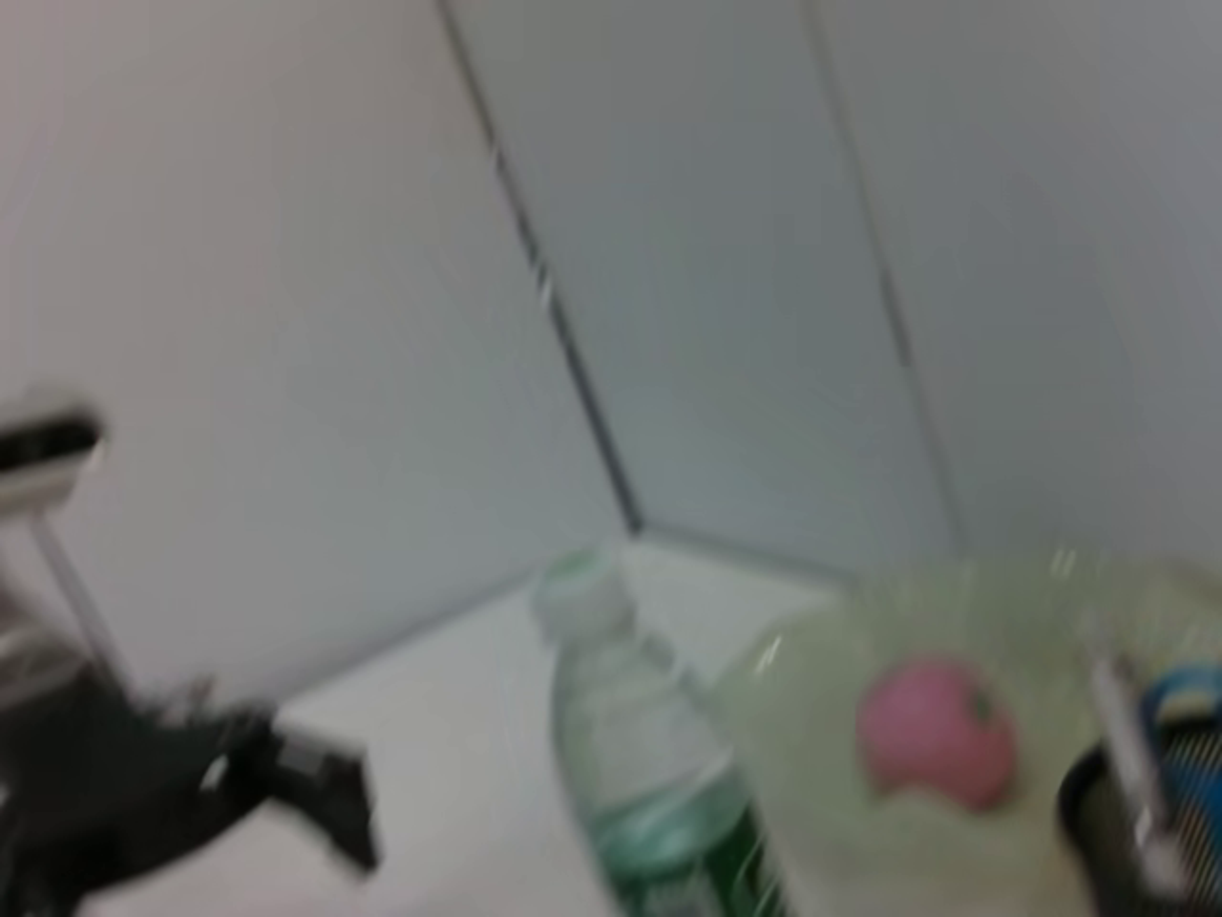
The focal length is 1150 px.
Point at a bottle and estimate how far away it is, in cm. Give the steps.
Location: (650, 786)
Edge pixels: (564, 787), (710, 721)
Apparent span = sqrt((710 - 564)^2 + (787 - 721)^2) = 160 px
Actual span ≈ 5.2 cm
Distance = focal length * actual span / apparent span = 1150 * 5.2 / 160 = 37.4 cm
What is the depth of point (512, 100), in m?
0.834
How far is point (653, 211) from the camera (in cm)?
73.7
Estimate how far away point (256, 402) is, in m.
0.848
